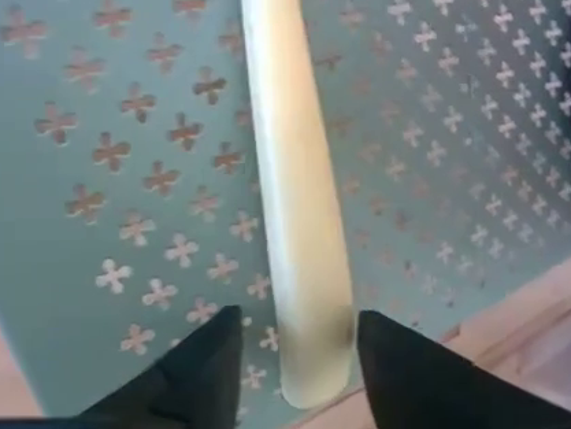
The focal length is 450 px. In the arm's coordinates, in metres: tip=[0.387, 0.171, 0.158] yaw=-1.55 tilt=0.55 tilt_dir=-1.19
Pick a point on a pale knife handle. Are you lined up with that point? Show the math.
Pale knife handle: pixel (290, 204)
Where the gripper would land: (300, 326)
Offset right in the image: about -0.007 m
Offset up in the image: about 0.030 m
Image right, in the arm's axes = (cos(yaw), sin(yaw)) = (cos(-1.55), sin(-1.55)) = (0.021, -1.000)
Image up, in the arm's axes = (-sin(yaw), cos(yaw)) = (1.000, 0.021)
Move = offset right * image right + offset up * image up = -0.007 * (0.021, -1.000) + 0.030 * (1.000, 0.021) = (0.030, 0.008) m
New position = tip + move = (0.387, 0.171) + (0.030, 0.008) = (0.417, 0.179) m
Distance to move = sqrt(0.030^2 + 0.008^2) = 0.031 m
Lined up (within 0.02 m)? 0.031 >= 0.02, so no
